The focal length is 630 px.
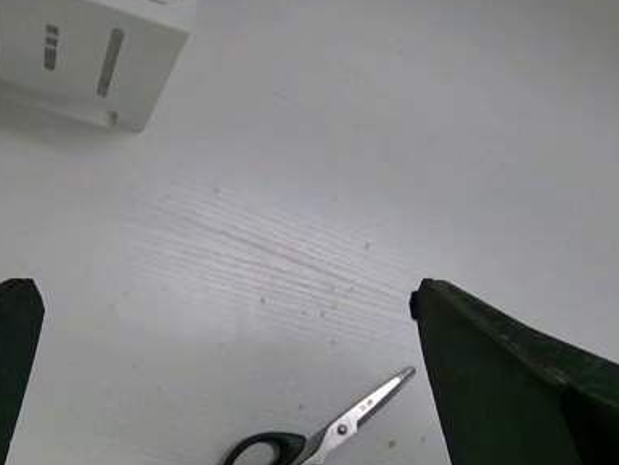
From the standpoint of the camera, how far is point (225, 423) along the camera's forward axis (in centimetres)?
38.8

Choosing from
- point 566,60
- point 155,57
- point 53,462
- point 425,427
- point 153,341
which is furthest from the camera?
point 566,60

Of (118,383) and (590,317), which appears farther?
(590,317)

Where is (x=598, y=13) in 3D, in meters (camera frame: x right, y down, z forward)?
(0.270, -0.205, 0.610)

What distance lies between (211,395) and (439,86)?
0.988 ft

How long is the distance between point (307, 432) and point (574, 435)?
13.59 inches

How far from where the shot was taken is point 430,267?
474mm

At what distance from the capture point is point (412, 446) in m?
0.438

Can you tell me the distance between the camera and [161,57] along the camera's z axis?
0.314 metres

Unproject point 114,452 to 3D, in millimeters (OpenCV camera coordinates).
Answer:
(-113, 128, 358)

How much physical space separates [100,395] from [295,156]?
0.205 metres

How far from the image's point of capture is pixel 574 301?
20.59 inches

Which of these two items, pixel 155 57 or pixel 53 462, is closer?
pixel 155 57

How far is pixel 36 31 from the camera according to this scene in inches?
11.90

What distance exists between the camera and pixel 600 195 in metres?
0.560

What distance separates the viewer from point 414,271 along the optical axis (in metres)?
0.468

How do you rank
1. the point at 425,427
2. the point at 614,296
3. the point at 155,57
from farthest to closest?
the point at 614,296
the point at 425,427
the point at 155,57

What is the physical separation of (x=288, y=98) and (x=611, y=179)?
30.4 centimetres

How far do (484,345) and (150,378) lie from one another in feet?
0.985

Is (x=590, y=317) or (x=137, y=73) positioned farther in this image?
(x=590, y=317)

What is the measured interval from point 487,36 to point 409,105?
0.113 m

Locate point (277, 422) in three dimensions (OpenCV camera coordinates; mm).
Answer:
(-21, 121, 402)

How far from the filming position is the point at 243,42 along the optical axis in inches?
17.70
